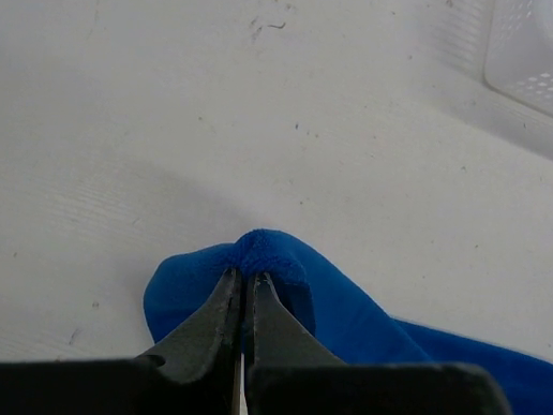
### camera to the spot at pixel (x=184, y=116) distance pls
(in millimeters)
approximately 317 mm

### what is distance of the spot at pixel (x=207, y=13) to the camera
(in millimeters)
approximately 338 mm

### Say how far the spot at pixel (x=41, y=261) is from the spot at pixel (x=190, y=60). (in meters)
approximately 0.18 m

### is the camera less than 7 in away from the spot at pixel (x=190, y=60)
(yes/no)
no

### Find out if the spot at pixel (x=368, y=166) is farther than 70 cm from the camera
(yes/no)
no

